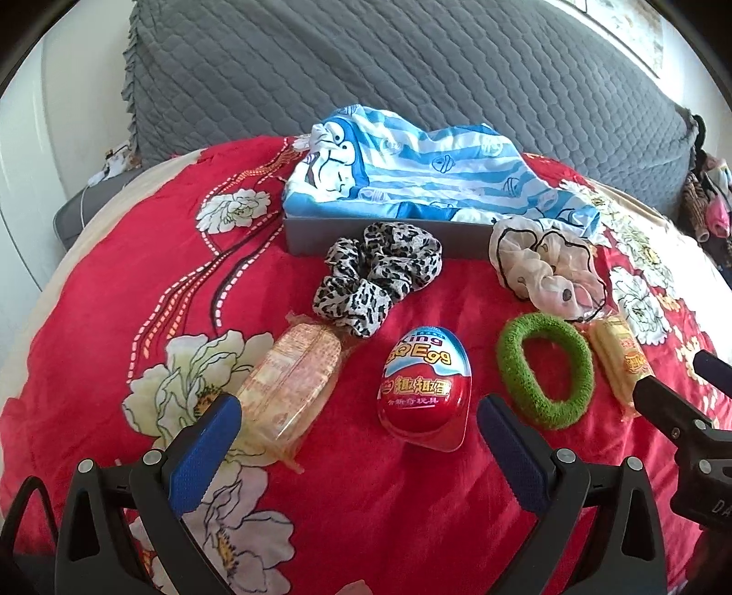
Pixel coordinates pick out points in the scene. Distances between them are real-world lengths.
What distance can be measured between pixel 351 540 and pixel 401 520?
2.7 centimetres

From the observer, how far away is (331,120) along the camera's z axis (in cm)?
31.6

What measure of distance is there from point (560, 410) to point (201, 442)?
179 mm

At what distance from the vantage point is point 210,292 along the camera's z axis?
0.669ft

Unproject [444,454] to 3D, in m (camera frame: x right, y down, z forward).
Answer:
(0.044, 0.074, 0.132)

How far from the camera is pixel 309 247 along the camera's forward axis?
238 millimetres

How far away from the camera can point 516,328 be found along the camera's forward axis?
0.537ft

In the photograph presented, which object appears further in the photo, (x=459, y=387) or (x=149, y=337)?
(x=149, y=337)

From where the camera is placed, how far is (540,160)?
1.502 ft

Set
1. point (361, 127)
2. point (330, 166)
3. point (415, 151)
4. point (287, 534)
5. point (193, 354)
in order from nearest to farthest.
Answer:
point (287, 534), point (193, 354), point (330, 166), point (361, 127), point (415, 151)

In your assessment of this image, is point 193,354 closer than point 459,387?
No

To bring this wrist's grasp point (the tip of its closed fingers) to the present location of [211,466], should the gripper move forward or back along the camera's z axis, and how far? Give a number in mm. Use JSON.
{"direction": "back", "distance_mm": 55}

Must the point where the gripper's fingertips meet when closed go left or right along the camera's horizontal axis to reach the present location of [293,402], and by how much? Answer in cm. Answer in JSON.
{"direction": "left", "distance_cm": 3.4}

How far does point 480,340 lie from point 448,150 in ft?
0.962

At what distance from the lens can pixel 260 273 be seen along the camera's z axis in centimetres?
22.7

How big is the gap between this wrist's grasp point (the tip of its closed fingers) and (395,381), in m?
0.018

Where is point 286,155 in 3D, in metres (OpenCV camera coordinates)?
(-0.121, -0.254, 0.393)

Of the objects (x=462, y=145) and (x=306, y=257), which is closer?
(x=306, y=257)

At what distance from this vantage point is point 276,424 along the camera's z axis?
0.404 feet

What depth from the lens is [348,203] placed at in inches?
8.44

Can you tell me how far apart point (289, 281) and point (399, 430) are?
0.476 ft

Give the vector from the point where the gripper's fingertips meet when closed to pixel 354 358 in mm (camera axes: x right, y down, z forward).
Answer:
(-4, -6, 47)

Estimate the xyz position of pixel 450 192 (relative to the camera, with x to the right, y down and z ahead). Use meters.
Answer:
(0.112, -0.153, 0.321)

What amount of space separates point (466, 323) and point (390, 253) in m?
0.074

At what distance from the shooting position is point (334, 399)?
158 mm

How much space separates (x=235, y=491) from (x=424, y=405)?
10.4cm

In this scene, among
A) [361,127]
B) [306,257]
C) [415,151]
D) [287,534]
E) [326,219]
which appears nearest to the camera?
[287,534]
